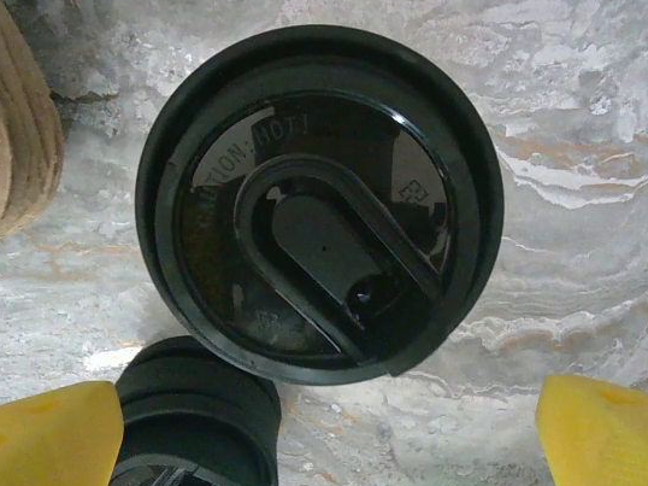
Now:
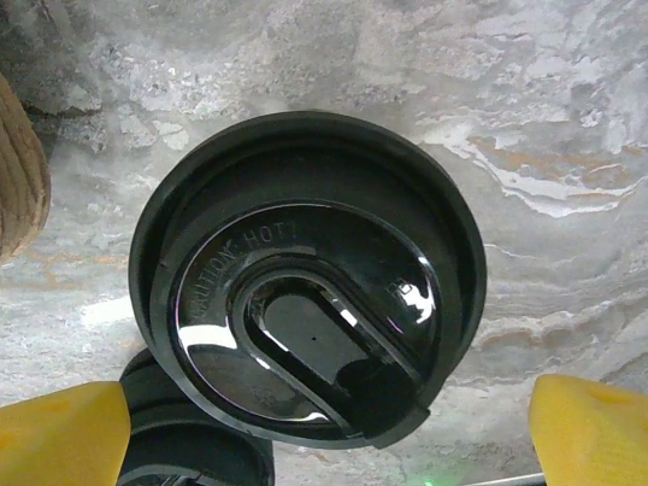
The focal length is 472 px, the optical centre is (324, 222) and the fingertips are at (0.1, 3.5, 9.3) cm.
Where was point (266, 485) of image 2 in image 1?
out of view
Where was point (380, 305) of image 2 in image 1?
[393, 212]
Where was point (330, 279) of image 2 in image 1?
[342, 178]
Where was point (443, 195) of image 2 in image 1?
[456, 106]
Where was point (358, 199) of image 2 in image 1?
[369, 89]
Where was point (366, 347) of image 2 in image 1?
[380, 263]
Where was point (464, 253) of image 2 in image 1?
[479, 171]
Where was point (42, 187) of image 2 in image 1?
[55, 153]
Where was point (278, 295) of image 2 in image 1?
[287, 198]
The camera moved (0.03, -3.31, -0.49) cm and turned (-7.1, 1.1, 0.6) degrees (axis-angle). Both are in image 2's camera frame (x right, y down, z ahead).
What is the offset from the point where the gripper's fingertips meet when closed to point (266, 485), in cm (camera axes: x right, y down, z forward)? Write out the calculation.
Same point in image 1: out of view, so can't triangulate
Depth by eye ≈ 22.0 cm
Right of the camera = (x − centre x) × depth ÷ focal length = (266 − 324) × 22.0 ÷ 472 = -2.7 cm
Down from the camera = (y − centre y) × depth ÷ focal length = (485 − 222) × 22.0 ÷ 472 = 12.3 cm
From the fingertips = (right, down, depth) − fingertips = (-2.7, 12.3, 22.0) − (0.1, 3.5, 9.3) = (-2.8, 8.8, 12.7) cm
If I closed now, would that point be between the fingertips? no
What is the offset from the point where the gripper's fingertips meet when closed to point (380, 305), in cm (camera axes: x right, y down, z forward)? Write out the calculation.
Same point in image 1: (393, 212)
Lens distortion: small
Corrected for the turn = (393, 212) rotated by (7.1, -1.1, -0.6) degrees = (384, 152)
Disparity in y = 152 − 305 = -153 px
Pixels from centre = 152 − 222 = -70 px
Depth = (focal length × move down − pixels from centre × move ahead) ÷ disparity = (472 × (-3.31) − (-70) × (-0.49)) ÷ (-153) = (-1562.32 − 34.3) ÷ (-153) = -1596.62 ÷ (-153) = 10.4 cm
Right of the camera = (x − centre x) × depth ÷ focal length = (380 − 324) × 10.4 ÷ 472 = 1.2 cm
Down from the camera = (y − centre y) × depth ÷ focal length = (305 − 222) × 10.4 ÷ 472 = 1.8 cm
From the fingertips = (right, down, depth) − fingertips = (1.2, 1.8, 10.4) − (0.1, 3.5, 9.3) = (1.1, -1.7, 1.1) cm
If I closed now, would that point be between the fingertips? no
